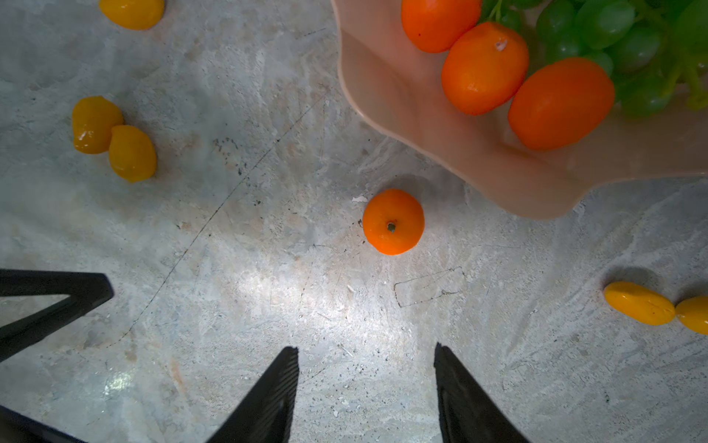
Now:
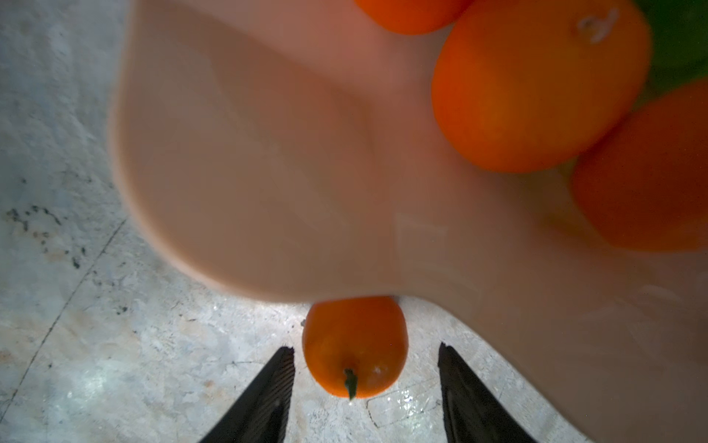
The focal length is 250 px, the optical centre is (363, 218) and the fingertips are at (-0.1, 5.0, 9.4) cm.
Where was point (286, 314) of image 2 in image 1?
[350, 215]
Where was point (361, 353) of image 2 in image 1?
[398, 217]
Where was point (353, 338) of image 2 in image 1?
[394, 208]
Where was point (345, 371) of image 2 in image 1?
[388, 225]
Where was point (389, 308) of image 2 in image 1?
[414, 201]
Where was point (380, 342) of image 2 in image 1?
[409, 214]
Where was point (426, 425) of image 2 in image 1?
[433, 308]
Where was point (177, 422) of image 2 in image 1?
[273, 284]
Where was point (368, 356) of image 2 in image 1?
[402, 219]
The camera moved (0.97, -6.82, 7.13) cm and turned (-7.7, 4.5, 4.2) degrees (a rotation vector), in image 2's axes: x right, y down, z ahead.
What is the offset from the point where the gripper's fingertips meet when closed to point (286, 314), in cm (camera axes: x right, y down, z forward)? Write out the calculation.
Match in image 1: (350, 215)
Lens distortion: small
Without the rotation = (350, 215) rotated by (7.7, -4.5, -4.2) degrees = (329, 183)
Disparity in y = 183 - 314 = -131 px
Pixels from centre = 183 - 218 = -35 px
Depth = (focal length · move down - pixels from centre · move ahead) / disparity = (250 · (-6.82) - (-35) · 7.13) / (-131) = (-1705 - (-249.55)) / (-131) = -1455.45 / (-131) = 11.1 cm
Right of the camera ≈ -3.4 cm
Down from the camera ≈ 4.0 cm
Offset = (right, down, depth) - fingertips = (-3.4, 4.0, 11.1) - (-0.1, 5.0, 9.4) = (-3.3, -1.0, 1.7) cm
Between the fingers? no
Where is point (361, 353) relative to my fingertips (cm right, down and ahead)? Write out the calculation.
Match in image 1: (398, 217)
Lens distortion: small
Without the rotation = (398, 217) rotated by (7.7, -4.5, -4.2) degrees = (377, 181)
Disparity in y = 181 - 353 = -172 px
Pixels from centre = 181 - 218 = -37 px
Depth = (focal length · move down - pixels from centre · move ahead) / disparity = (250 · (-6.82) - (-37) · 7.13) / (-172) = (-1705 - (-263.81)) / (-172) = -1441.19 / (-172) = 8.4 cm
Right of the camera ≈ -0.1 cm
Down from the camera ≈ 4.2 cm
Offset = (right, down, depth) - fingertips = (-0.1, 4.2, 8.4) - (-0.1, 5.0, 9.4) = (0.0, -0.8, -1.0) cm
Between the fingers? maybe
